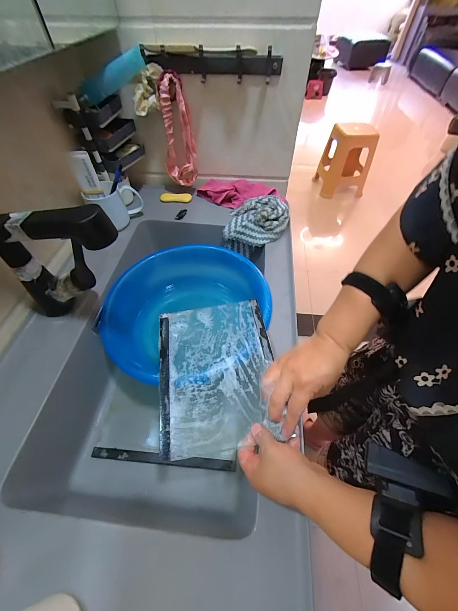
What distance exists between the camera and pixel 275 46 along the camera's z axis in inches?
19.40

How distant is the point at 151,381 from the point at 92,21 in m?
0.735

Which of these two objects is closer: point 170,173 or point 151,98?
point 151,98

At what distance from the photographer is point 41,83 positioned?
0.477 m

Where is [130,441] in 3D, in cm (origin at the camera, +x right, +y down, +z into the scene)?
(-18.3, 25.0, 47.2)

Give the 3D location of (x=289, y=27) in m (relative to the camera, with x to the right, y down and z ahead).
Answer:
(0.116, -0.529, 0.486)

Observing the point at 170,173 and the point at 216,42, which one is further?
the point at 170,173

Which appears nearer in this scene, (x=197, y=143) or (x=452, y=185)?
(x=452, y=185)

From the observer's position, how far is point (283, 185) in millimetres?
752

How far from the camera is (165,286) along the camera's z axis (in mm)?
632

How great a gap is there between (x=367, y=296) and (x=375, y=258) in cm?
5.1

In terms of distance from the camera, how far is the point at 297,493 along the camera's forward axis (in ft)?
0.861

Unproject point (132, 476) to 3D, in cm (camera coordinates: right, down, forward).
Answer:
(-16.7, 29.8, 44.5)

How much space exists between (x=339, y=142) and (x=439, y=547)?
7.405 feet

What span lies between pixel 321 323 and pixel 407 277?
11.7 cm

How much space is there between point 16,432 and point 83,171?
18.88 inches

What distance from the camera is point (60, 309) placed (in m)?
0.476

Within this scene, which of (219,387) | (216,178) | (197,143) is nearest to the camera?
(219,387)

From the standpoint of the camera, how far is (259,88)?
0.555 m

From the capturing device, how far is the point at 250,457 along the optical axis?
32.5cm

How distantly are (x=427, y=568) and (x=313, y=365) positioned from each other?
0.188 metres

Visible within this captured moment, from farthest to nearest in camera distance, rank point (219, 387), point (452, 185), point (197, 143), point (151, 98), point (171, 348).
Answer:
point (197, 143)
point (151, 98)
point (171, 348)
point (219, 387)
point (452, 185)

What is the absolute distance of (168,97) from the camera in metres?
0.567
